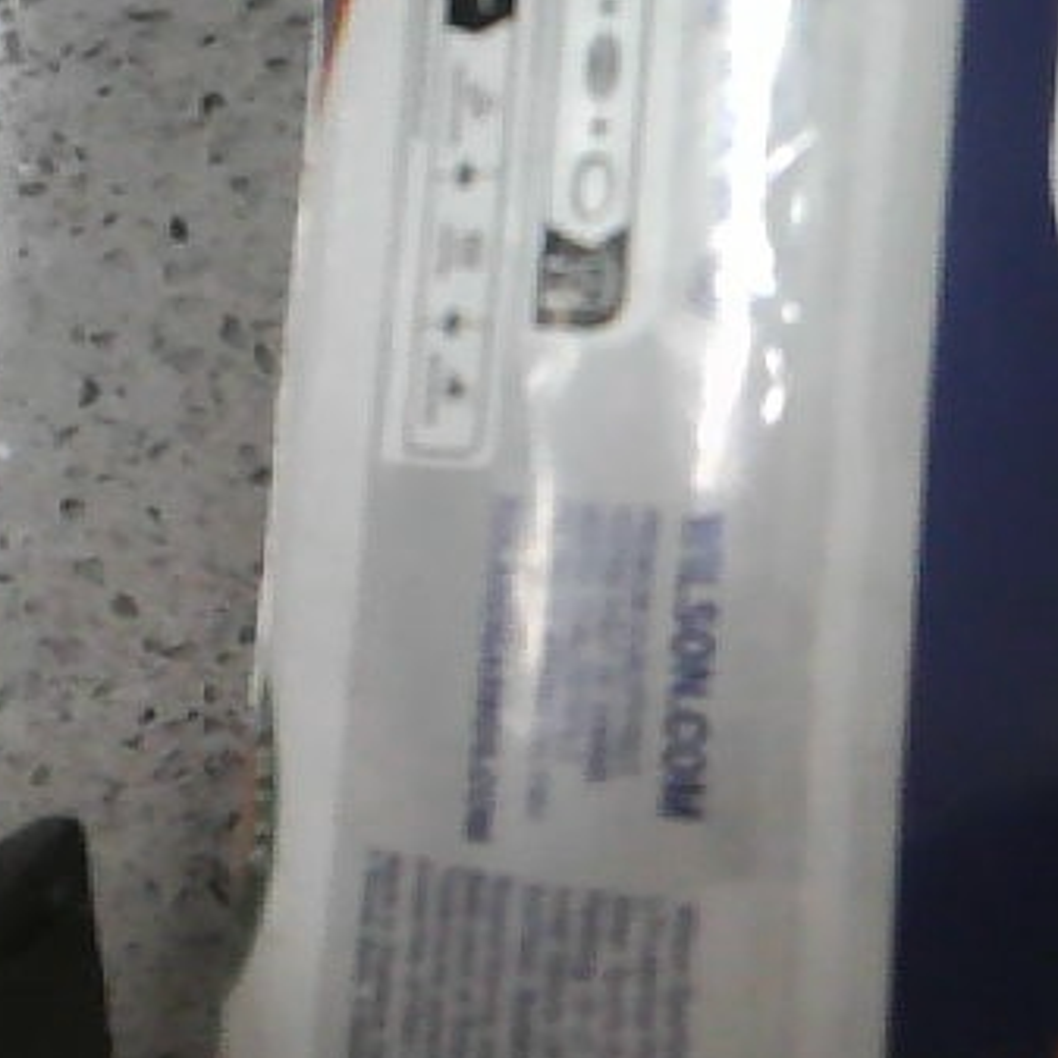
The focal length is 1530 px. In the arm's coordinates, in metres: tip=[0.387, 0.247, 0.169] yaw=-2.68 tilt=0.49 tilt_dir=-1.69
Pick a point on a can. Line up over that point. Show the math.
Can: at (714, 554)
Going straight down, the gripper lands at: (626, 909)
Error right in the image ≈ -0.005 m (measured parallel to the ground, though from here the point appears right of the landing spot)
Error up in the image ≈ 0.027 m
Image right, in the arm's axes = (cos(yaw), sin(yaw)) = (cos(-2.68), sin(-2.68)) = (-0.895, -0.445)
Image up, in the arm's axes = (-sin(yaw), cos(yaw)) = (0.445, -0.895)
Move = error right · image right + error up · image up = -0.005 · (-0.895, -0.445) + 0.027 · (0.445, -0.895) = (0.016, -0.022) m
New position = tip + move = (0.387, 0.247) + (0.016, -0.022) = (0.403, 0.225) m
Distance to move = √(0.016² + (-0.022)²) = 0.027 m
Lined up already (within 0.02 m)? 0.027 ≥ 0.02, so no
